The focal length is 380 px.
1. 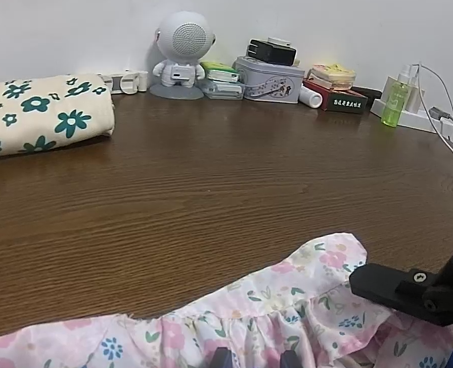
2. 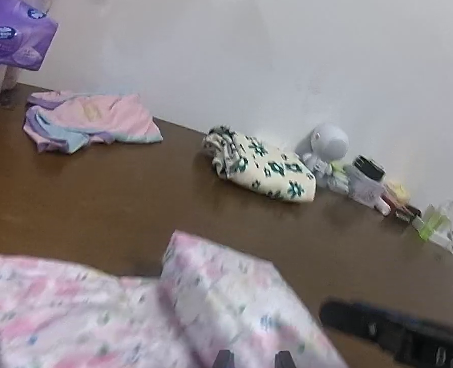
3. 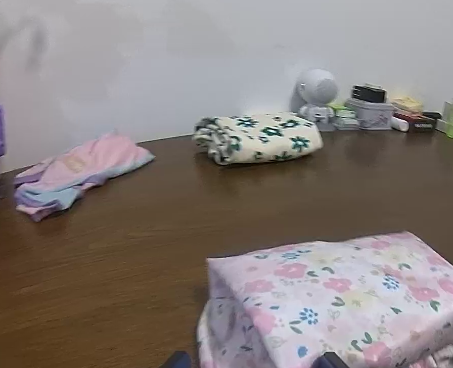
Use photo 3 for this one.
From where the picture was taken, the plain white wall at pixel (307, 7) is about 75.2 cm away.
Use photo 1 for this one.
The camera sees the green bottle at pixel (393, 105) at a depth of 65.3 cm.
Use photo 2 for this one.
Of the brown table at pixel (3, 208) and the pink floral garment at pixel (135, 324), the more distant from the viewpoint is the brown table.
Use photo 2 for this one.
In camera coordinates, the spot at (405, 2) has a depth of 72.5 cm.
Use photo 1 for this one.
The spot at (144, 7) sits 53.1 cm from the camera.
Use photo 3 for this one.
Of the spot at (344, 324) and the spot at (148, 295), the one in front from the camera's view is the spot at (344, 324).
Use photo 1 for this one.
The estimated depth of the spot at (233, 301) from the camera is 17.9 cm.
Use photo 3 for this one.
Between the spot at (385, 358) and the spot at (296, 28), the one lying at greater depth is the spot at (296, 28).
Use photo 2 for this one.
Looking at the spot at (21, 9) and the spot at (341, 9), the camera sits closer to the spot at (21, 9).
